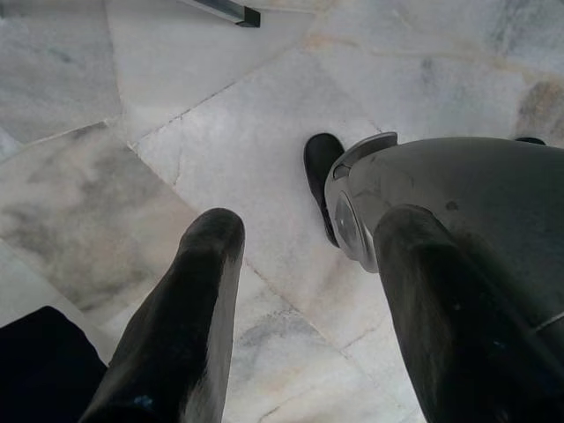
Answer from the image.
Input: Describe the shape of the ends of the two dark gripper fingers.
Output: The ends of the fingers are rounded.
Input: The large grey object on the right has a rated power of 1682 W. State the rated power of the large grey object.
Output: 1682 W
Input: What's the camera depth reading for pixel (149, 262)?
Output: Estimated at 63.7cm.
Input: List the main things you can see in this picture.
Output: There is a big grey object with a curved body and a black foot-like part, part of a metal leg, a dark shape in the lower left corner, and two dark gripper fingers, all above a tiled floor.
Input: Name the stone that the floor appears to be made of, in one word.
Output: Marble
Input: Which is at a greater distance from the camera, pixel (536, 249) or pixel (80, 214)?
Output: Probably pixel (80, 214).
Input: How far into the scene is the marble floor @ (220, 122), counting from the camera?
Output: Looks like 58.7cm.
